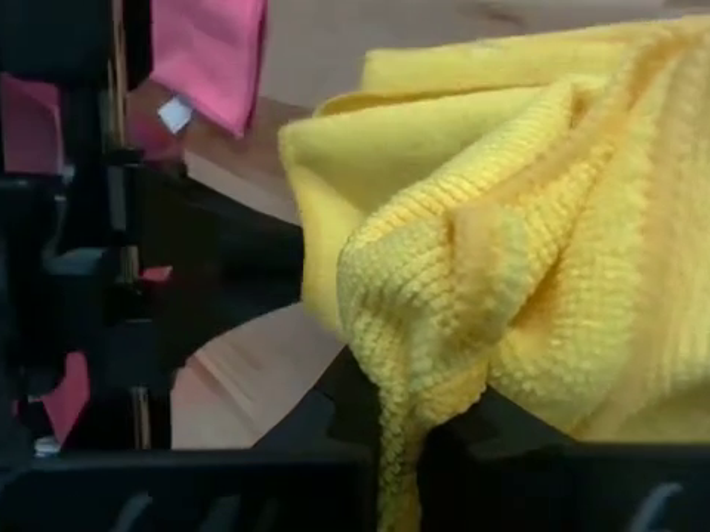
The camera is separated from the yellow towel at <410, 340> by 8.0 cm.
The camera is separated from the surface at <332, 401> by 7.0 cm.
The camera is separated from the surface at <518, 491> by 4.4 cm.
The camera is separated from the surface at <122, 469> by 3.5 cm.
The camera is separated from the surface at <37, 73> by 11.7 cm.
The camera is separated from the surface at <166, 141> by 32.0 cm.
